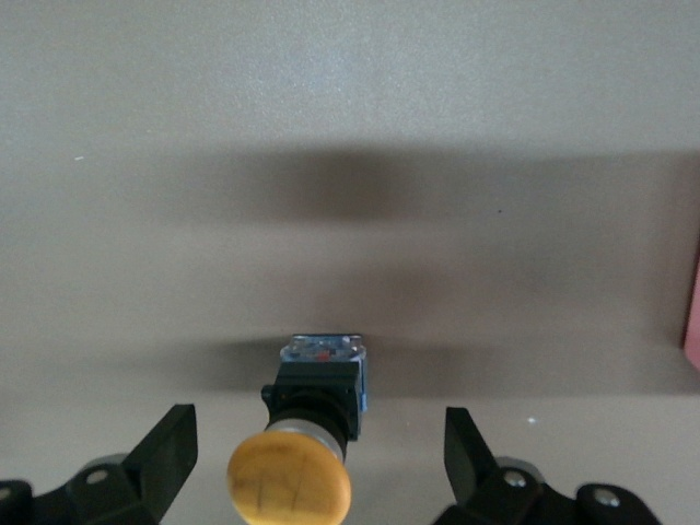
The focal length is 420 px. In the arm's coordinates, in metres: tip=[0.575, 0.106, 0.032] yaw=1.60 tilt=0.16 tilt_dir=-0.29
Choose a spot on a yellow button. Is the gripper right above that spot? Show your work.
Yellow button: pixel (289, 476)
Going straight down, the gripper lands at: (324, 418)
Error right in the picture: about -0.006 m
Error up in the picture: about 0.011 m, ignoring height (the point only appears below the landing spot because of the viewpoint)
Picture right, in the arm's axes = (cos(yaw), sin(yaw)) = (cos(1.60), sin(1.60)) = (-0.029, 1.000)
Picture up, in the arm's axes = (-sin(yaw), cos(yaw)) = (-1.000, -0.029)
Move = error right * picture right + error up * picture up = -0.006 * (-0.029, 1.000) + 0.011 * (-1.000, -0.029) = (-0.011, -0.006) m
New position = tip + move = (0.575, 0.106) + (-0.011, -0.006) = (0.564, 0.100) m
Distance to move = sqrt((-0.011)^2 + (-0.006)^2) = 0.013 m
Lined up (within 0.02 m)? 0.013 < 0.02, so yes
